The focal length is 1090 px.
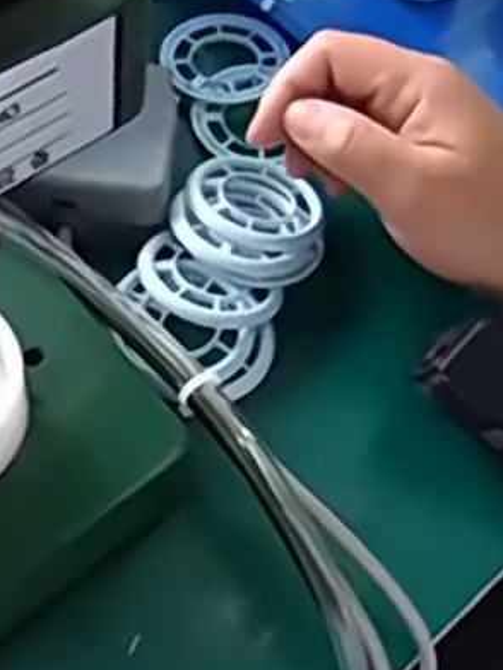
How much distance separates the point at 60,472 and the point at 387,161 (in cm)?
15.1

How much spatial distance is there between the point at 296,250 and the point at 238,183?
0.042 meters

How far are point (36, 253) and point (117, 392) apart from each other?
5.8cm

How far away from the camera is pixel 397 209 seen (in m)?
0.377

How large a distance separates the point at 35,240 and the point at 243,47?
0.562 ft

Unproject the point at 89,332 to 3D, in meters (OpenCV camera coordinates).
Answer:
(-0.055, -0.001, 0.368)

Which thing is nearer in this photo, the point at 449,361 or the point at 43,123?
the point at 43,123

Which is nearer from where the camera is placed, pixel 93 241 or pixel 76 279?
pixel 76 279

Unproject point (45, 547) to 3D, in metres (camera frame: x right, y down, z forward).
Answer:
(-0.067, 0.069, 0.356)

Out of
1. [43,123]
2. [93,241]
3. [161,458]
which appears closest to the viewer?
[43,123]

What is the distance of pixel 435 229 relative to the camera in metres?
0.379

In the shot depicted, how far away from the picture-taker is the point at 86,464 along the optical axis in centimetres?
36.0

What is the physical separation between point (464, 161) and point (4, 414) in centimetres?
17.3

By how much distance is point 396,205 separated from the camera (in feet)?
1.237

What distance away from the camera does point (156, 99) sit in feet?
1.476

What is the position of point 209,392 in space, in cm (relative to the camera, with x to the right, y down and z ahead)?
(-1.4, 1.9, 36.2)

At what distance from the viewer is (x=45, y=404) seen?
0.360 m

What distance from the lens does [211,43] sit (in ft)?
1.638

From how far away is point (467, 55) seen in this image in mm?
608

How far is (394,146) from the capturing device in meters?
0.369

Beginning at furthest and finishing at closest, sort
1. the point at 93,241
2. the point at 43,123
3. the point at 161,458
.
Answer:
the point at 93,241, the point at 161,458, the point at 43,123

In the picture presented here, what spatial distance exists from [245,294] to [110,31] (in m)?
0.246
